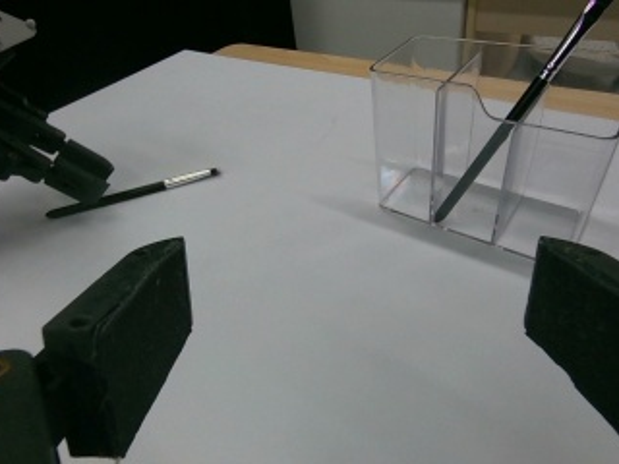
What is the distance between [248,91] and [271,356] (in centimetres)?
35.9

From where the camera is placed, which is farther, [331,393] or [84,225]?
[84,225]

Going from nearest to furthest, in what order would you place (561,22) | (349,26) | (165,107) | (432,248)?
(432,248), (165,107), (561,22), (349,26)

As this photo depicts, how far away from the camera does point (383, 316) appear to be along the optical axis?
9.16 inches

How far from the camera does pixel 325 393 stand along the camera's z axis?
20.4 cm

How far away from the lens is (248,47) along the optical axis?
2.250 feet

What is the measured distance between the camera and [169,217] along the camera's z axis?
13.07 inches

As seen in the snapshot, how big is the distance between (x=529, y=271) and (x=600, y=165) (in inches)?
2.92

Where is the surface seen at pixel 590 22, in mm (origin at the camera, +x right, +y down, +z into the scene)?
(142, -106, 207)

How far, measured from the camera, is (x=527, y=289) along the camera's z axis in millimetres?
230

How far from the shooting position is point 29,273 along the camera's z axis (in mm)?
306

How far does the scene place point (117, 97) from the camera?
54.4cm

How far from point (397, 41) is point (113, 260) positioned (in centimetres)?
147.3

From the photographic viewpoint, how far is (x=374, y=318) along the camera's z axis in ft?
0.764

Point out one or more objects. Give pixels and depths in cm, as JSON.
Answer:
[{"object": "organizer", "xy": [530, 165], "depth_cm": 20.8}]

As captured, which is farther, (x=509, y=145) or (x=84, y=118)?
(x=84, y=118)

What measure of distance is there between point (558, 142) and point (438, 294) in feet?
0.326

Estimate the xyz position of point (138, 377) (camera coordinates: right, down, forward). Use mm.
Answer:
(-30, 25, 73)
